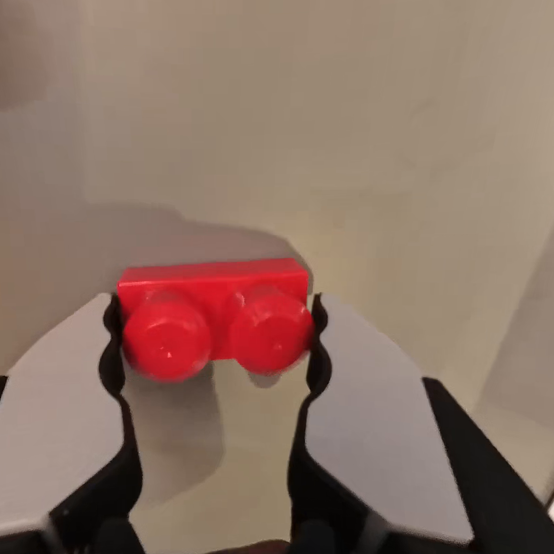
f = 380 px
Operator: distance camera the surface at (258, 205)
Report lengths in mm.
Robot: 141 mm
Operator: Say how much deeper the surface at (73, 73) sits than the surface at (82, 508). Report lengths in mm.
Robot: 61 mm
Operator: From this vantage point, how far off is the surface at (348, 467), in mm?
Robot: 68 mm
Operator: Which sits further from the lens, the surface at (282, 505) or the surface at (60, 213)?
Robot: the surface at (282, 505)
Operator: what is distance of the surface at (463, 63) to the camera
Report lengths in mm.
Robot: 146 mm
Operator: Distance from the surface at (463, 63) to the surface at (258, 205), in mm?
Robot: 80 mm
